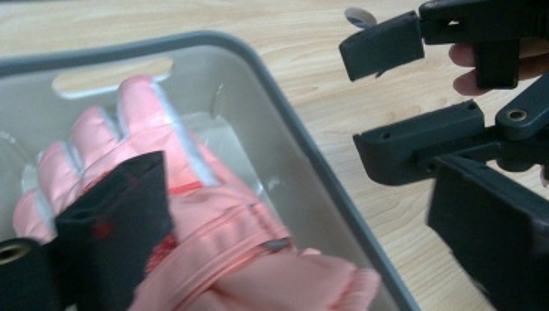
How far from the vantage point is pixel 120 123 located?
171mm

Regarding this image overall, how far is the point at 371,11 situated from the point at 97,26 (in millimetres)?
374

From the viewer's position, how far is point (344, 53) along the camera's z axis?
0.17 metres

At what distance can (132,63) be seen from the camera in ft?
0.76

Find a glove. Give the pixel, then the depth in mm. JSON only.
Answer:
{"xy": [214, 228], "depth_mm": 110}

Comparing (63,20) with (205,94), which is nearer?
(205,94)

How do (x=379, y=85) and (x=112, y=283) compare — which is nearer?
(x=112, y=283)

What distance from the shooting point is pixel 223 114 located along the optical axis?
310 mm

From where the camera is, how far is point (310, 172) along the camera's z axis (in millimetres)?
212

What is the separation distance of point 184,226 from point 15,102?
177mm

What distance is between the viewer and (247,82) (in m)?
0.26

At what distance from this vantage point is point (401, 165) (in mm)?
113

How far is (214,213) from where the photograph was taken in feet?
0.39

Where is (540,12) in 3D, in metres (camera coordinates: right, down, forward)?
(0.109, -0.058, 0.135)

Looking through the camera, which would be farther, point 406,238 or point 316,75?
point 316,75

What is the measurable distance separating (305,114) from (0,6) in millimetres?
330

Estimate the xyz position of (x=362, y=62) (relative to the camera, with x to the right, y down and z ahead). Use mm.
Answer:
(46, -49, 171)

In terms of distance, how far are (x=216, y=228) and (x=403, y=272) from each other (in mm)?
224
